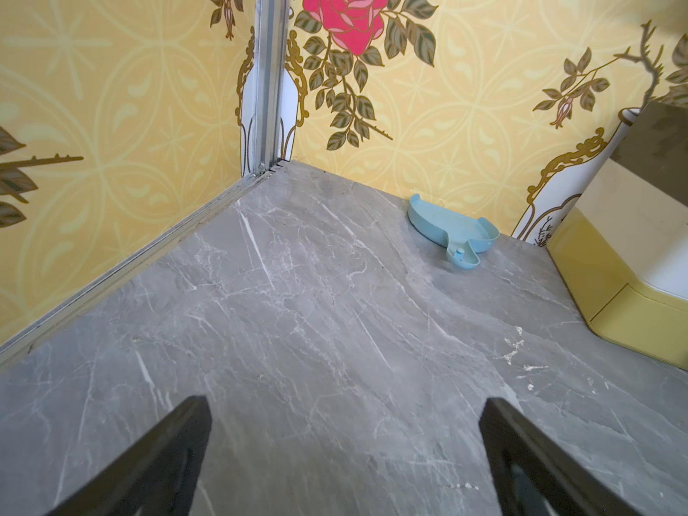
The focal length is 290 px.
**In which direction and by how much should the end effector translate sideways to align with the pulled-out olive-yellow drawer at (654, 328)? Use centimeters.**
right by 32.4 centimetres

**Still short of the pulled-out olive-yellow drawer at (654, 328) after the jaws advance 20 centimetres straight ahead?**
no

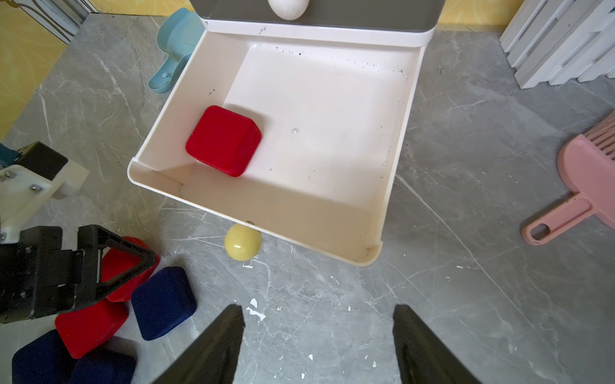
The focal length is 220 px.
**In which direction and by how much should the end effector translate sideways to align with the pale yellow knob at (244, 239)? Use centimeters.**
left by 5.5 centimetres

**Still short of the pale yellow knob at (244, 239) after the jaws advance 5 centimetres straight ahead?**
yes

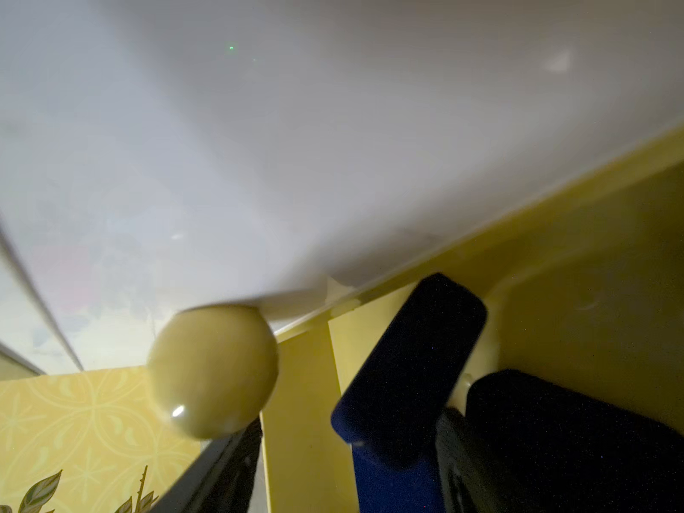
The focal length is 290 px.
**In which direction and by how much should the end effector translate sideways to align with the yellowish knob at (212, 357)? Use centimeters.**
left by 2.7 centimetres

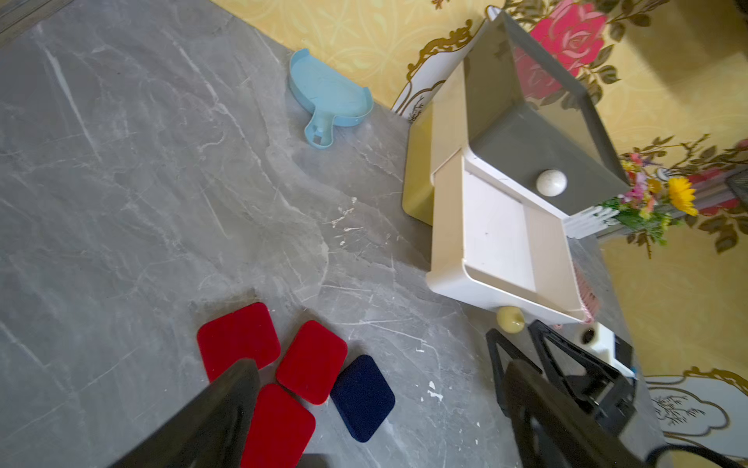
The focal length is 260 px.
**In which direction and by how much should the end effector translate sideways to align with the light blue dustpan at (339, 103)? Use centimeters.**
left by 6.2 centimetres

